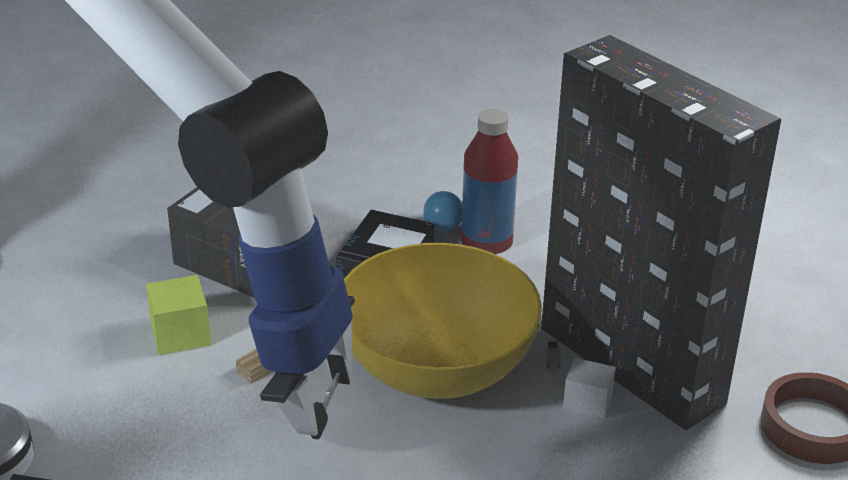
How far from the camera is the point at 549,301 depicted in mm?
1269

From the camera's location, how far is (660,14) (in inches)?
73.44

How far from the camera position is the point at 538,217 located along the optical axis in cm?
145.3

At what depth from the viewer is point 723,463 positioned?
1151mm

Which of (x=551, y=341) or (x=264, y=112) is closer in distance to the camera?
(x=264, y=112)

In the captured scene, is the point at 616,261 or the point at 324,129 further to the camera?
the point at 616,261

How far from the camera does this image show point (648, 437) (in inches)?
46.29

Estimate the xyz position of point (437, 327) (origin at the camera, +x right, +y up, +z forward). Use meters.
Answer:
(0.013, -0.083, 1.286)

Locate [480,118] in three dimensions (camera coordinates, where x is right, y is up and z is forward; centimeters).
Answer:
(5.6, 11.9, 132.8)

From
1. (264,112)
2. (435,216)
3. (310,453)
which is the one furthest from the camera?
(435,216)

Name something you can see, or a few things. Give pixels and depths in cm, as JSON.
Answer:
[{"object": "key", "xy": [321, 408], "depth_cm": 100.8}, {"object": "bowl", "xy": [441, 318], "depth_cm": 129.0}]

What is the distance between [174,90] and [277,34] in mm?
926

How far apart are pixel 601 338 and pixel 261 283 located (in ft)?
1.337

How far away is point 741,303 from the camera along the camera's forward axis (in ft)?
3.739

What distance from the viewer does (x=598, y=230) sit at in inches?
46.26

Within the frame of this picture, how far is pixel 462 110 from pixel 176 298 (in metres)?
0.524

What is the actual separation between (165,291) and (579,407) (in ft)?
1.298

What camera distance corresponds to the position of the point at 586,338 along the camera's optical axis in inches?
49.03
